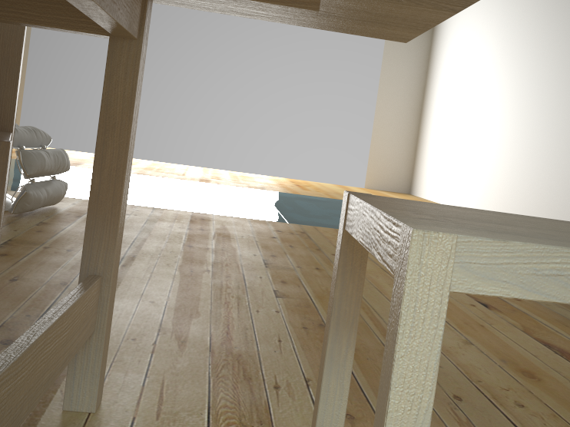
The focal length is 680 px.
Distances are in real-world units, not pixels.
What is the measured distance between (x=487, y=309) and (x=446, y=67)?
6563 mm

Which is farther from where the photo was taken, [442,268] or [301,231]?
[301,231]

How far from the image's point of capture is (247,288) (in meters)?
2.27

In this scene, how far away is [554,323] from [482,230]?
1.88m

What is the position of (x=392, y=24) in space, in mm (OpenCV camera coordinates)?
(183, -324, 1139)

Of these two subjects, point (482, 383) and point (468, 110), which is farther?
point (468, 110)

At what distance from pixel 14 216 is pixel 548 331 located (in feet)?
7.52

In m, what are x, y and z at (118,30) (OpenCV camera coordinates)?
(-0.25, -0.28, 1.03)

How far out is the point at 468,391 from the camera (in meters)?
1.52

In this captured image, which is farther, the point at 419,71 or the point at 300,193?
the point at 419,71

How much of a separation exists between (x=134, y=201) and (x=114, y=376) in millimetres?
2990

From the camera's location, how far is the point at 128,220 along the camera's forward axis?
11.3ft

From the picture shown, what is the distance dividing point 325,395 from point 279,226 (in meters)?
3.05

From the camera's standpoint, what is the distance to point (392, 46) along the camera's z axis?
9.17 meters

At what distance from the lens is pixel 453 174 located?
25.7 feet

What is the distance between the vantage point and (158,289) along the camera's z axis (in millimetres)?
2108

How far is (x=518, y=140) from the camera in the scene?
20.4ft

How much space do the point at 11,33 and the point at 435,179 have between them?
7.45m

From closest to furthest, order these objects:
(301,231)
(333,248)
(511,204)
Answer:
(333,248)
(301,231)
(511,204)

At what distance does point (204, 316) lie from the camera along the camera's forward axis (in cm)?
187

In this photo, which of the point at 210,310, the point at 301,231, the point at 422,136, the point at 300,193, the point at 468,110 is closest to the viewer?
the point at 210,310

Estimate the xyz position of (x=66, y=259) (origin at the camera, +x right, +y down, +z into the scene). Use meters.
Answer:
(-0.73, 0.15, 2.35)

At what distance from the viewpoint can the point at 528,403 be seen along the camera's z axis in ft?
4.90
